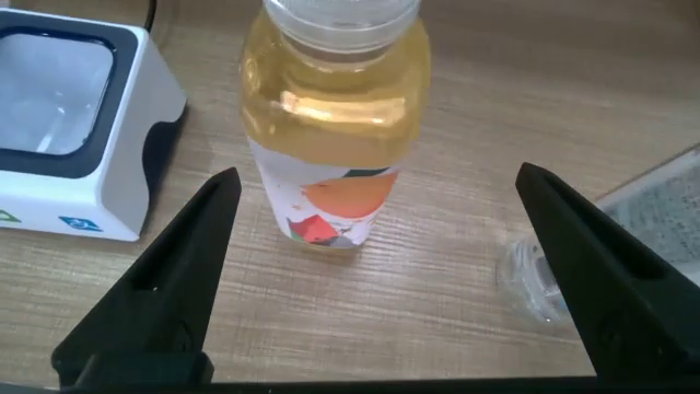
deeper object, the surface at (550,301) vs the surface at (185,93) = The surface at (185,93).
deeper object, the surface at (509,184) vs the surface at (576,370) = The surface at (509,184).
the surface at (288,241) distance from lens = 9.2 in.
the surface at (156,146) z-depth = 9.0 in.
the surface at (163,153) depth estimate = 9.4 in.
